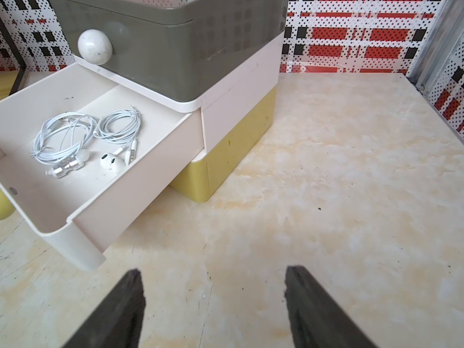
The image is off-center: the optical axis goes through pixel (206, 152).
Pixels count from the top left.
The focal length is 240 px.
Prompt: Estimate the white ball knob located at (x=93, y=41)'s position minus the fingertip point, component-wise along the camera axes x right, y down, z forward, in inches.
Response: [-4.2, -5.5, 4.8]

